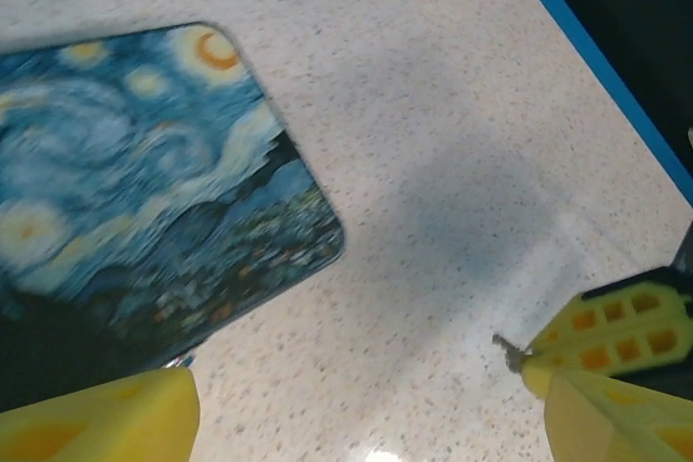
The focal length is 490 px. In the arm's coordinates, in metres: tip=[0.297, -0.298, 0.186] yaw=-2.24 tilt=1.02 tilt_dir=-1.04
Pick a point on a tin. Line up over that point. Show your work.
Tin: at (126, 178)
Spot straight below the gripper: (186, 425)
Error right in the picture ≈ -0.050 m
Error up in the picture ≈ 0.083 m
Picture right, in the arm's axes = (cos(yaw), sin(yaw)) = (cos(-2.24), sin(-2.24)) = (-0.620, -0.784)
Picture up, in the arm's axes = (-sin(yaw), cos(yaw)) = (0.784, -0.620)
Move = error right × picture right + error up × picture up = -0.050 × (-0.620, -0.784) + 0.083 × (0.784, -0.620) = (0.096, -0.012) m
Target = tip + move = (0.297, -0.298) + (0.096, -0.012) = (0.393, -0.310) m
Distance to move = √(0.096² + (-0.012)²) = 0.097 m
Already lined up (within 0.02 m)? 0.097 ≥ 0.02, so no
